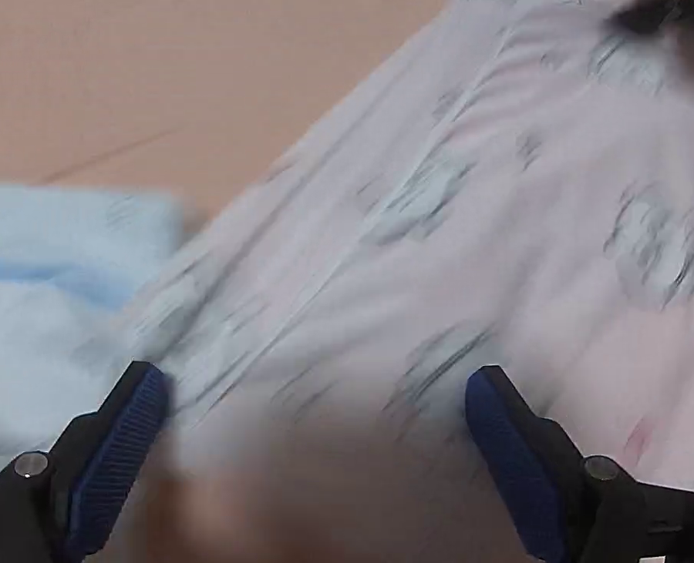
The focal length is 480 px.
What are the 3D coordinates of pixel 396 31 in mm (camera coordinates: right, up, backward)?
(19, 89, -153)

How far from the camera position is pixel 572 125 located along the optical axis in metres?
0.14

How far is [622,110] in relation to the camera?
0.14 meters

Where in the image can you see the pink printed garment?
[590, 255]

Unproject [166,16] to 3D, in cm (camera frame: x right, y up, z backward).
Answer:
(-7.2, 10.6, -15.9)

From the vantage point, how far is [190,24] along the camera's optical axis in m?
0.16

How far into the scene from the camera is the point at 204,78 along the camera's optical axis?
0.473 feet

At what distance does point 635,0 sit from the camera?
17.7 centimetres

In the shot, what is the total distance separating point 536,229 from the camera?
12.2cm

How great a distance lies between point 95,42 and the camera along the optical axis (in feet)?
0.51

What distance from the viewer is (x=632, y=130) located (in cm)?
13.8
